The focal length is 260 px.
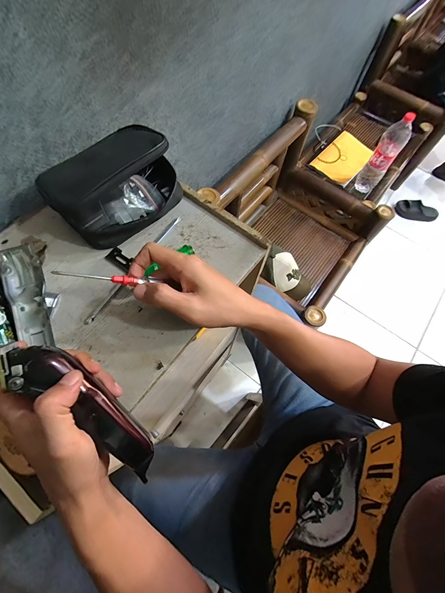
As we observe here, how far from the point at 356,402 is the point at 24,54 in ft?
2.033

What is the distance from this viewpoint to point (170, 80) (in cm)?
48.6

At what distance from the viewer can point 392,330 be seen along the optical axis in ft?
6.999

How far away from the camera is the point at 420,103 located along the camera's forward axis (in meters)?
1.306

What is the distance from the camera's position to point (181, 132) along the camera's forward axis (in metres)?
0.578

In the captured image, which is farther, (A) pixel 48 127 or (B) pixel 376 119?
(B) pixel 376 119

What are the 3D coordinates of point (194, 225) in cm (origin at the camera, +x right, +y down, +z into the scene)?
(-4.1, -10.5, 38.9)

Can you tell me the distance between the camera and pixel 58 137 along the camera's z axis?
0.388 metres

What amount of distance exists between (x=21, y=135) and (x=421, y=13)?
2.105 meters

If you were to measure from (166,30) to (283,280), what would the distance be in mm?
700

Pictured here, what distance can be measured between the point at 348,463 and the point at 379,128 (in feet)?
5.544

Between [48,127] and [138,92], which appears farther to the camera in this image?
[138,92]

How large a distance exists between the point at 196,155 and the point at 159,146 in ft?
1.262

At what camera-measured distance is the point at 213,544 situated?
465 mm

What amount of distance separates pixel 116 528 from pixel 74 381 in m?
0.157

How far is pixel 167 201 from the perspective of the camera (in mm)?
361

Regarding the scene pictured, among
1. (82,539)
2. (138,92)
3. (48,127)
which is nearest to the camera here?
(82,539)

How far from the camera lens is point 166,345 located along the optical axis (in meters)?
0.319

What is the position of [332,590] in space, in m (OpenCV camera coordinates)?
(0.091, 0.245, 0.218)

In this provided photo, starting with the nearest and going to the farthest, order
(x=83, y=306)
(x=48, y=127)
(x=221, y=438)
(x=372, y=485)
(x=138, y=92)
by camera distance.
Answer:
(x=372, y=485), (x=83, y=306), (x=48, y=127), (x=138, y=92), (x=221, y=438)

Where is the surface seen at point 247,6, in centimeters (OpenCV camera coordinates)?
(5.1, -58.4, 52.9)

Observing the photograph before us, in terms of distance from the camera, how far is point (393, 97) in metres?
1.253
